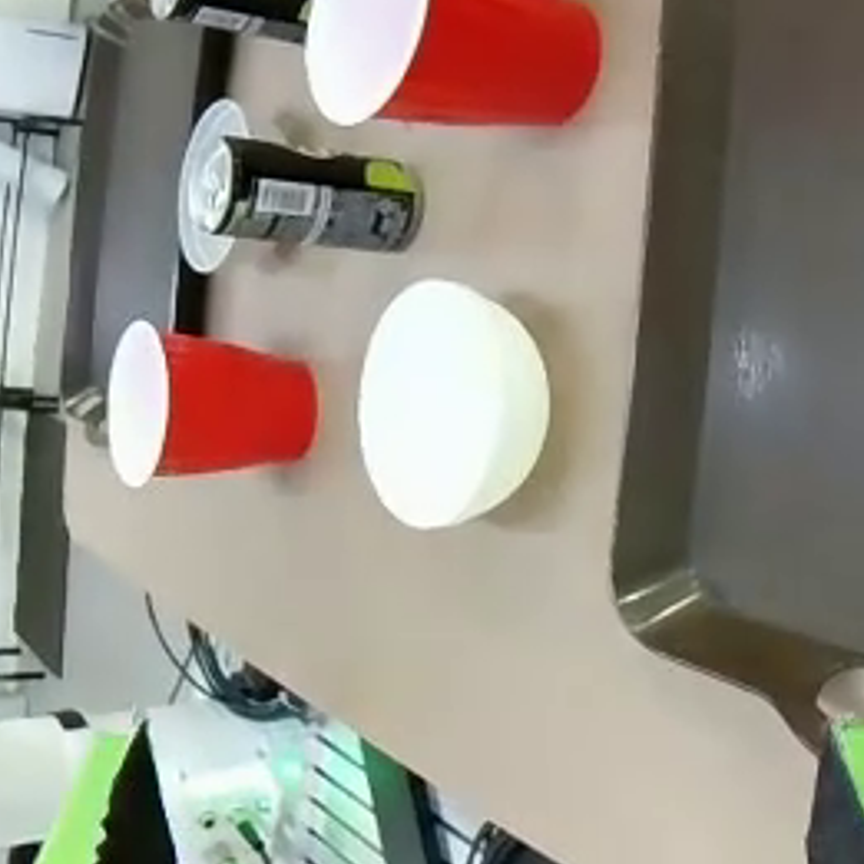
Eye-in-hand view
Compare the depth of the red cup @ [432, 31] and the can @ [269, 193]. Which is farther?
The can, by depth.
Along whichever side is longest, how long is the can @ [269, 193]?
close to 0.118 m
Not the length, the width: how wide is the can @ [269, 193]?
About 0.046 m.
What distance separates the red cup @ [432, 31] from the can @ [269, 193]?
Somewhere around 0.156 m.
